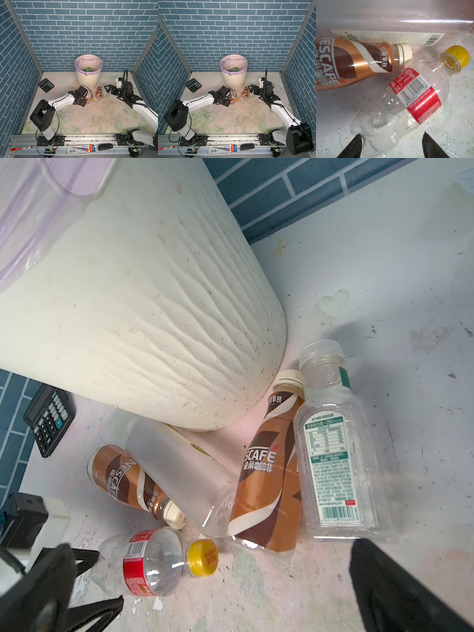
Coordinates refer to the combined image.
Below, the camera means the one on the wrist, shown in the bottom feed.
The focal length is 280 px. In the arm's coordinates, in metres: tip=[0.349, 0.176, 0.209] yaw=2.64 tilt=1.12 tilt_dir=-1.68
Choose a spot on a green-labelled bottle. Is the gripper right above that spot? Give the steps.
Green-labelled bottle: pixel (342, 463)
Spot straight below the gripper: (352, 560)
Offset right in the image ≈ 0.022 m, after correcting for the viewing angle (in raw pixels, the point is left of the landing spot)
Offset up in the image ≈ 0.058 m
Image right, in the arm's axes = (cos(yaw), sin(yaw)) = (cos(2.64), sin(2.64)) = (-0.877, 0.481)
Image up, in the arm's axes = (-sin(yaw), cos(yaw)) = (-0.481, -0.877)
Move = offset right × image right + offset up × image up = 0.022 × (-0.877, 0.481) + 0.058 × (-0.481, -0.877) = (-0.047, -0.040) m
Goal = tip + move = (0.349, 0.176) + (-0.047, -0.040) = (0.302, 0.136) m
Length of the move = √((-0.047)² + (-0.040)²) = 0.062 m
Lined up (within 0.02 m)? 0.062 ≥ 0.02, so no
